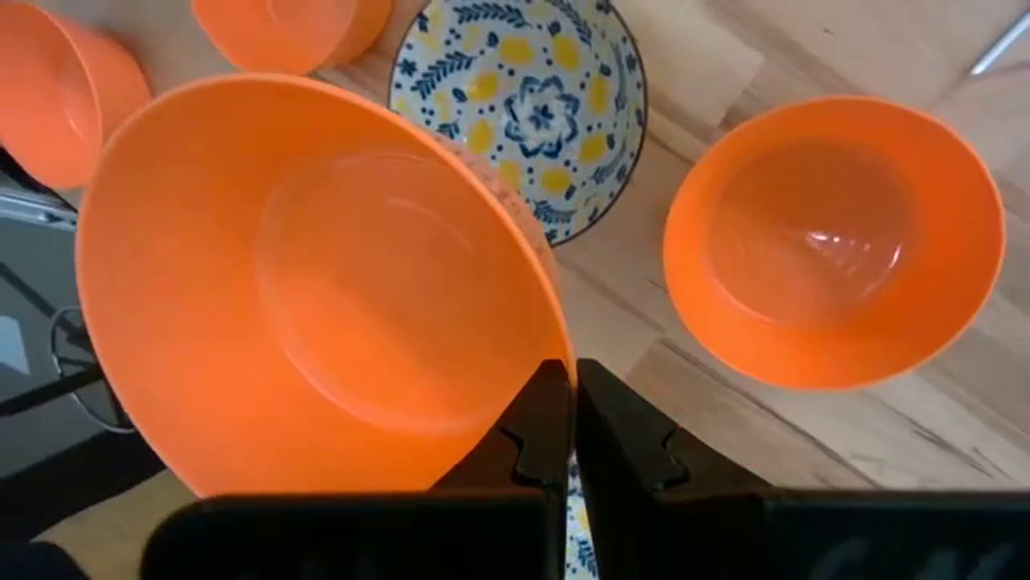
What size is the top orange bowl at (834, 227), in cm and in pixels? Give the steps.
Physical span ≈ 11.7 cm
Opposite edges: (788, 106), (879, 379)
Span in pixels = √((879 - 788)² + (379 - 106)²) = 288 px
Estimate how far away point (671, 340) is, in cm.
28.2
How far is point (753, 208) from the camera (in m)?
0.25
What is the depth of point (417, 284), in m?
0.15
